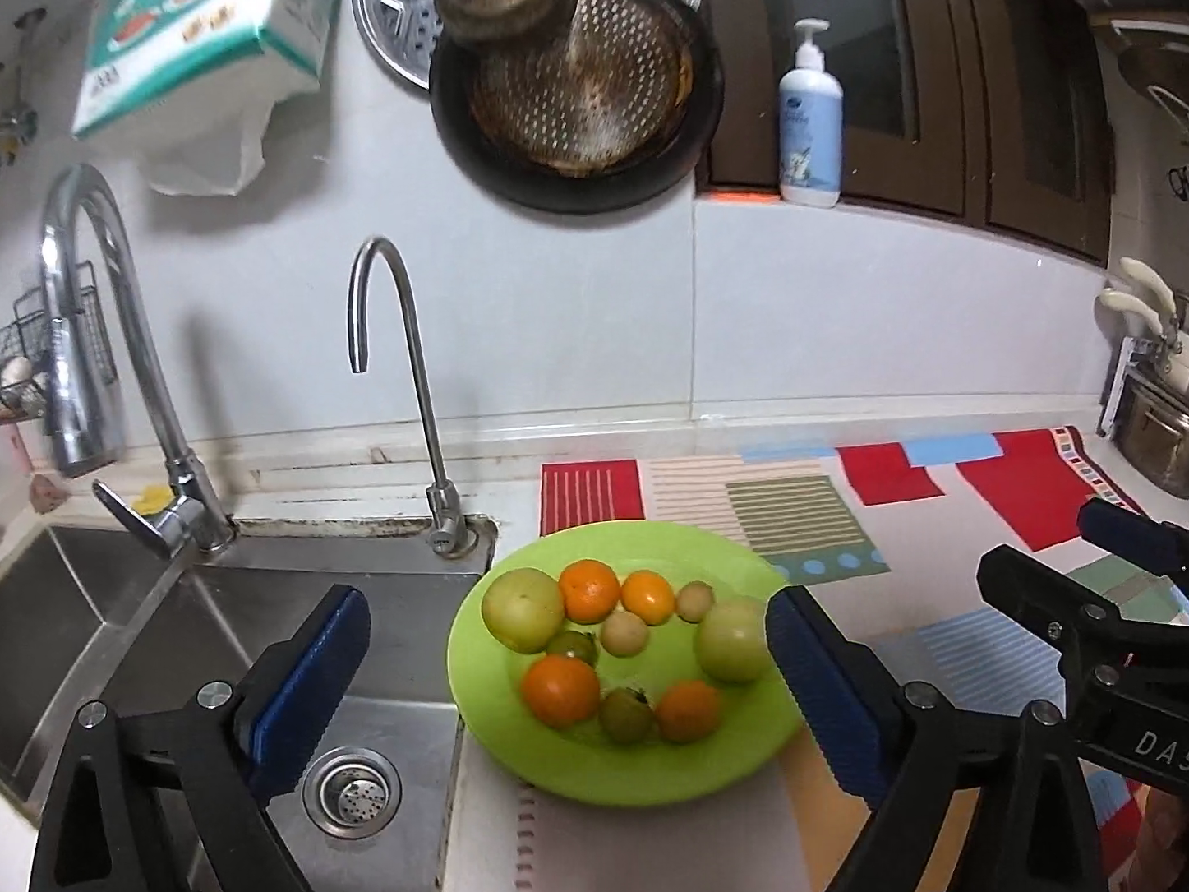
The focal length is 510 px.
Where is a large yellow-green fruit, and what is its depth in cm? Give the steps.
Position in the image: (521, 603)
Opposite edges: (497, 640), (550, 577)
Span in pixels = √((550 - 497)² + (640 - 577)²) = 82 px
Actual span ≈ 4.8 cm
Distance = focal length × actual span / span in pixels = 510 × 4.8 / 82 = 29.9 cm
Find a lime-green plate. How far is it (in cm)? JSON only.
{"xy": [575, 764], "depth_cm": 21.6}
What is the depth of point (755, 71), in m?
0.371
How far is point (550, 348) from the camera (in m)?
0.447
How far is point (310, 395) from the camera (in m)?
0.465
